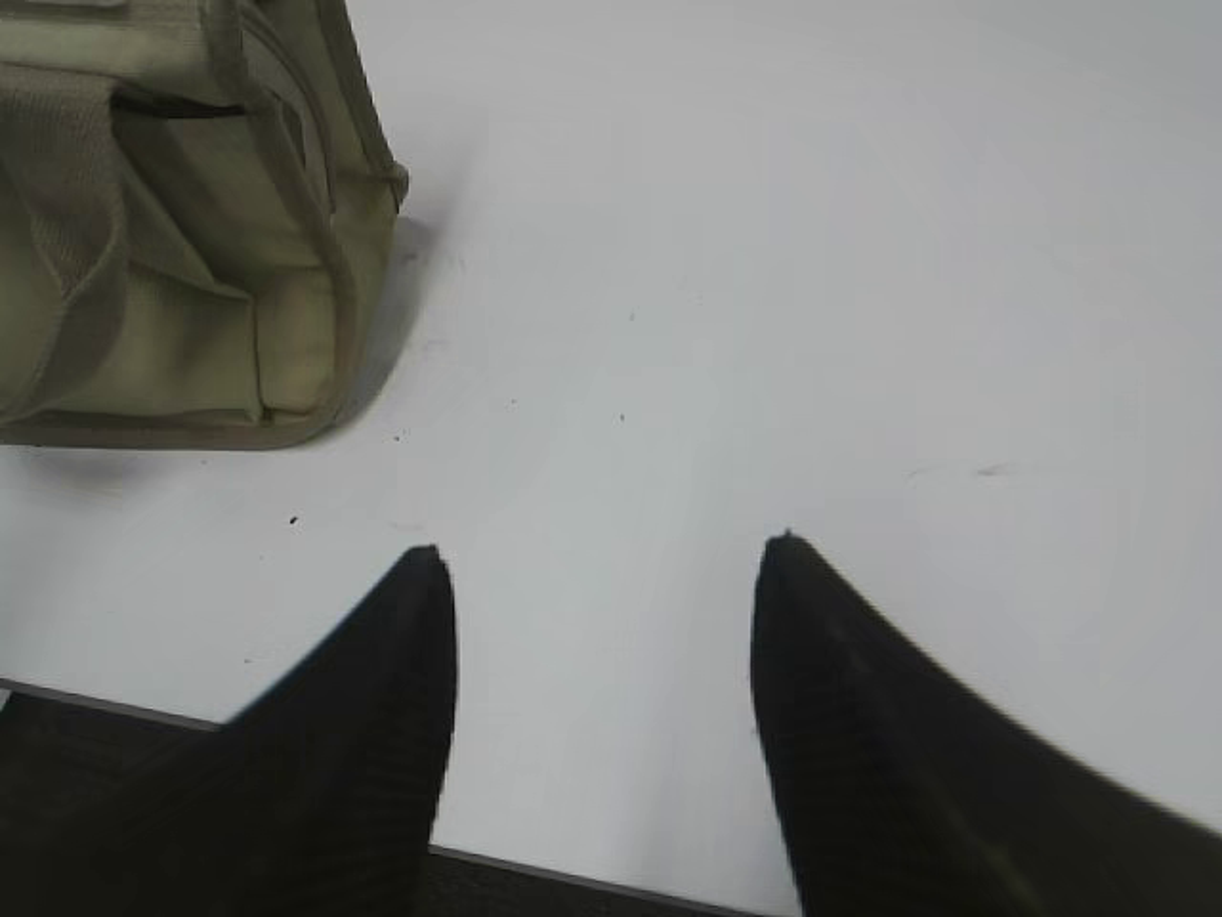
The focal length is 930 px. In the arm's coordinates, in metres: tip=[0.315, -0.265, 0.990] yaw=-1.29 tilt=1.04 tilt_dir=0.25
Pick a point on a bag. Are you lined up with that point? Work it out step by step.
Bag: at (172, 249)
Spot straight below the gripper: (562, 900)
Error right in the image: about -0.146 m
Error up in the image: about 0.204 m
Image right, in the arm's axes = (cos(yaw), sin(yaw)) = (cos(-1.29), sin(-1.29)) = (0.277, -0.961)
Image up, in the arm's axes = (-sin(yaw), cos(yaw)) = (0.961, 0.277)
Move = error right * image right + error up * image up = -0.146 * (0.277, -0.961) + 0.204 * (0.961, 0.277) = (0.156, 0.197) m
New position = tip + move = (0.315, -0.265) + (0.156, 0.197) = (0.471, -0.068) m
Distance to move = sqrt(0.156^2 + 0.197^2) = 0.251 m
Lined up (within 0.02 m)? 0.251 >= 0.02, so no
